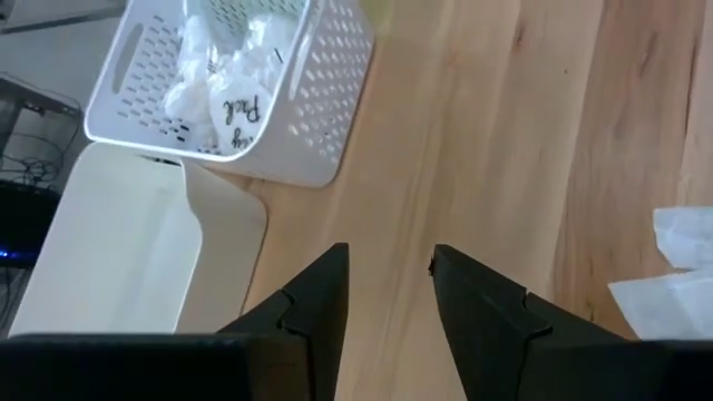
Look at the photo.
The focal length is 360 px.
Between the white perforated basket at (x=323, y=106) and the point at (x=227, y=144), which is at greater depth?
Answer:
the point at (x=227, y=144)
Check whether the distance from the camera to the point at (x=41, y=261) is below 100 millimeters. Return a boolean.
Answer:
false
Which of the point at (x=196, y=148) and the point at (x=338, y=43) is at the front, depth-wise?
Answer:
the point at (x=338, y=43)
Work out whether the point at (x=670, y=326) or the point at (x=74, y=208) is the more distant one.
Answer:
the point at (x=74, y=208)
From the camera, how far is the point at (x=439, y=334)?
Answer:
about 196 millimeters
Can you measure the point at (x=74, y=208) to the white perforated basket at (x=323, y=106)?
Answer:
about 213 millimeters
